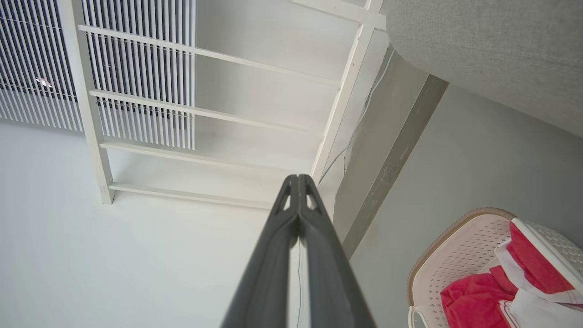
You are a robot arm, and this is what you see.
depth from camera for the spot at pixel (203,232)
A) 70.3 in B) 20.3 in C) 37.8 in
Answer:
C)
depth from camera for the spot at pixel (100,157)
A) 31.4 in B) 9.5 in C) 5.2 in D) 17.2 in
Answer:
A)
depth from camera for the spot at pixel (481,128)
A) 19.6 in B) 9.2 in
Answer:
A)
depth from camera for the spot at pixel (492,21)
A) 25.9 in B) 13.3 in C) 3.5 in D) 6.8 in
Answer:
D)
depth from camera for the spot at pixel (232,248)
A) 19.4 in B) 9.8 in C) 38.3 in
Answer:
C)
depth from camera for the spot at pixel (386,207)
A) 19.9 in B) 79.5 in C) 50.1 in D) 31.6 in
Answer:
D)
